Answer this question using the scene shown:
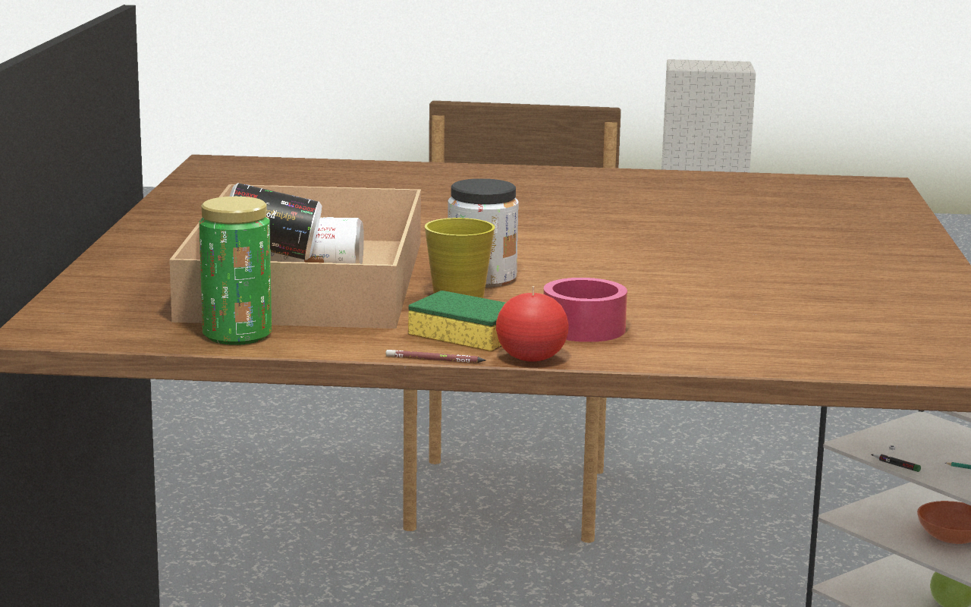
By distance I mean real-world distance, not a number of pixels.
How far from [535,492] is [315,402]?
0.778m

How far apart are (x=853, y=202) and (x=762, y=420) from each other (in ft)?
5.955

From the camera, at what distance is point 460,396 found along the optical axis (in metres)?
4.540

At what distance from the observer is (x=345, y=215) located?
2.374m

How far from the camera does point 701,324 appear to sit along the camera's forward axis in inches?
81.07

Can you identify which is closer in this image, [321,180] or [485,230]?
[485,230]

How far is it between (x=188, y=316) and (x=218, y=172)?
0.783 m

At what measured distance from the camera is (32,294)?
7.810ft

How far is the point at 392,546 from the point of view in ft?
12.007

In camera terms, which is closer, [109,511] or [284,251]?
[284,251]

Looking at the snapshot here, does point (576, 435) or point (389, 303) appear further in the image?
point (576, 435)

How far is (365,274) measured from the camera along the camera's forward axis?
2006 millimetres

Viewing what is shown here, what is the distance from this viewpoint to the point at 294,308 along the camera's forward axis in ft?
6.630

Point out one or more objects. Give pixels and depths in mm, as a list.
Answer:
- sponge (456, 319): 1963 mm
- pen (434, 356): 1914 mm

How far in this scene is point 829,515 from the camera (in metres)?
3.145

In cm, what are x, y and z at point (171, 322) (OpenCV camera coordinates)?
(-36.2, 2.1, 203.1)

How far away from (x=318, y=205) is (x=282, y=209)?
0.149 ft

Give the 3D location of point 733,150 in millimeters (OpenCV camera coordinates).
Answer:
(700, -432, 4972)
